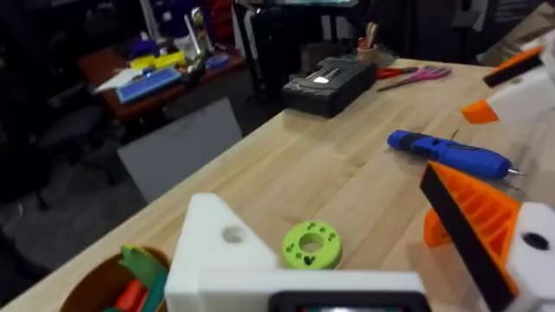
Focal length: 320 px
Tell me: the point at [323, 87] or the point at [122, 232], which is nearer the camera?
A. the point at [122, 232]
B. the point at [323, 87]
Answer: A.
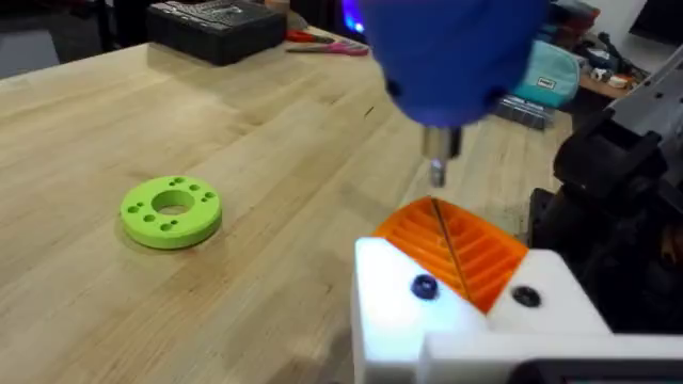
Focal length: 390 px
Tell me: the point at [89, 108] or the point at [82, 20], which is nearer the camera?
A. the point at [89, 108]
B. the point at [82, 20]
Answer: A.
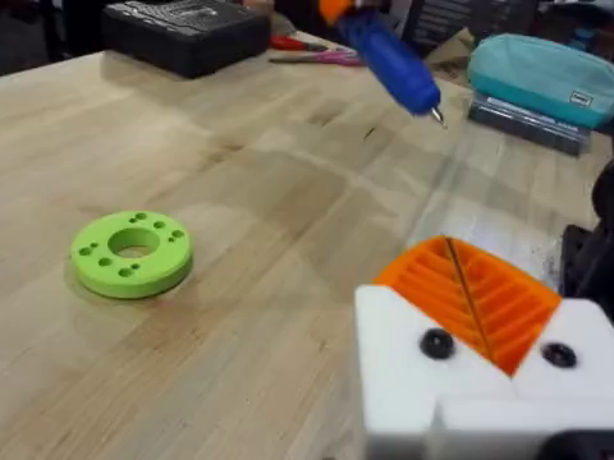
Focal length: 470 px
Tell me: the point at [168, 429] or the point at [72, 221], which is nearer the camera?
A. the point at [72, 221]
B. the point at [168, 429]
Answer: B.
